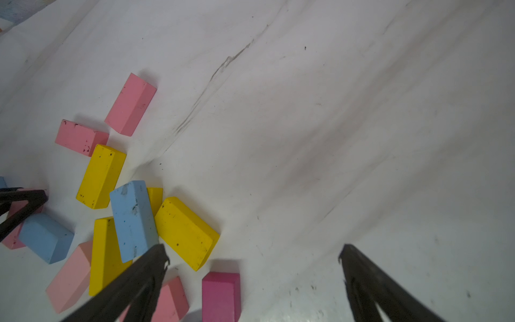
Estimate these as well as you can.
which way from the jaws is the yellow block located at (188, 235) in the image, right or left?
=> left
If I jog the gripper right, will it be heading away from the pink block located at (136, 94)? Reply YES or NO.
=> YES
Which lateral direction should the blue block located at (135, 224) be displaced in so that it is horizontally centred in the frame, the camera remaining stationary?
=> right
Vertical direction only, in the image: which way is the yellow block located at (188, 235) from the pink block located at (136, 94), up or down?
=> down
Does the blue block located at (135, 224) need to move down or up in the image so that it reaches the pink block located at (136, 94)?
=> up
